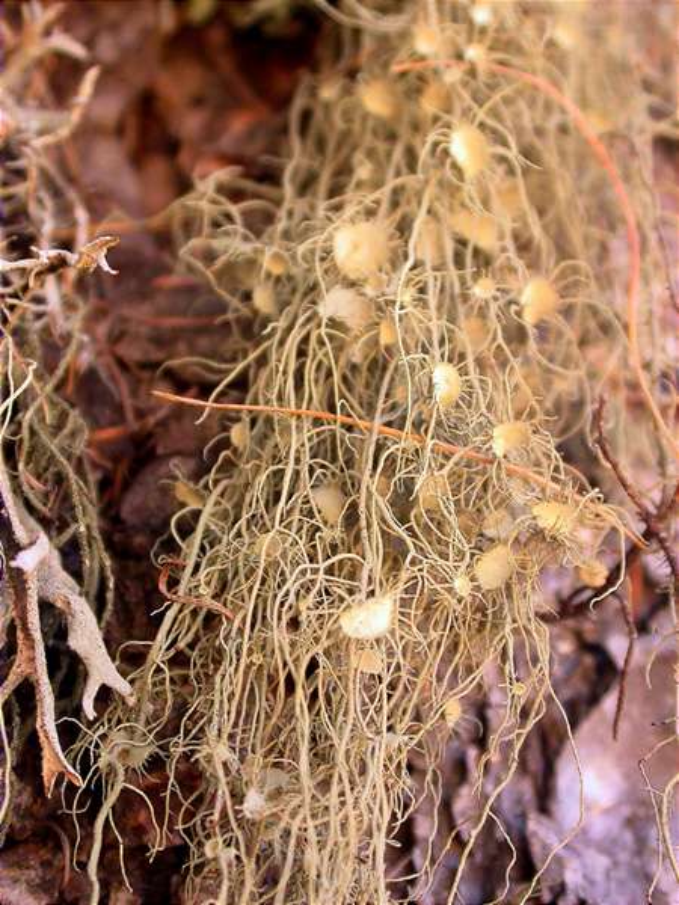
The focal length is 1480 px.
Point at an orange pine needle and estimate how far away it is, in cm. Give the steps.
Pixel: (382, 430)
Endpoints: (156, 389), (640, 539)
Size in the image = √((640 - 156)² + (539 - 389)²) = 507 px
Real size ≈ 6.7 cm
Distance = focal length · real size / size in the image = 1480 · 6.7 / 507 = 19.6 cm
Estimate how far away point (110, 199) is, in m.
0.254
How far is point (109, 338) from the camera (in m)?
0.234
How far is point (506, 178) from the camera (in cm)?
22.5
